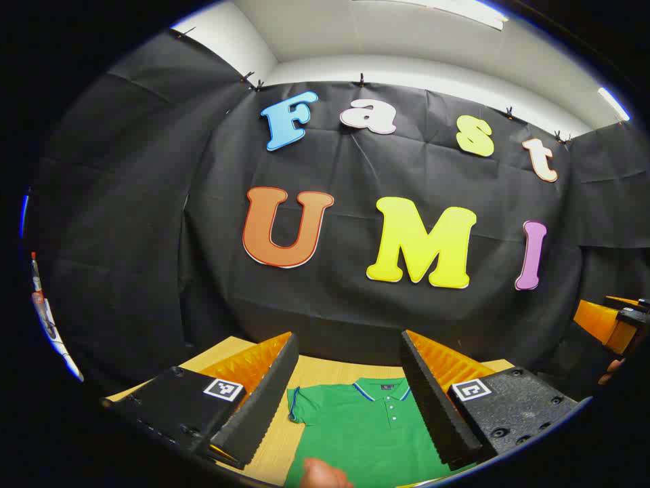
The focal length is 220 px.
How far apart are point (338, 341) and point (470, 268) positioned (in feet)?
1.698

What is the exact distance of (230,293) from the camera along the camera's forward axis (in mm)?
697

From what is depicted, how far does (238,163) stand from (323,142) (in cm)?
35.9

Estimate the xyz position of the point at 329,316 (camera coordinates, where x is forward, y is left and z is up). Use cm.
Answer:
(64.4, -0.9, -25.6)

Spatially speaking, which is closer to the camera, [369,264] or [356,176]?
[369,264]

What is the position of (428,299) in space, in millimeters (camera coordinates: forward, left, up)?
(594, -318, -196)

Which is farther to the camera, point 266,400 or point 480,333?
point 480,333

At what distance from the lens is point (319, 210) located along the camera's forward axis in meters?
0.724

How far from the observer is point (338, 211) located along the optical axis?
71.6 centimetres

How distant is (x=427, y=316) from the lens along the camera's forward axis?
584 millimetres

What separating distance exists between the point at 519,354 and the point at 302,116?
154.5 centimetres

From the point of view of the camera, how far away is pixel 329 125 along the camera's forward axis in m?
0.808

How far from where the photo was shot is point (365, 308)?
628 mm

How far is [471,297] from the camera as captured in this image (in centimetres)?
56.7

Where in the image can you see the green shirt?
[367,434]

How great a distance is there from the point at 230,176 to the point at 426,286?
84.1cm

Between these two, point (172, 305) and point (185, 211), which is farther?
point (185, 211)

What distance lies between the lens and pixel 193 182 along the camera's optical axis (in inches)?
29.15
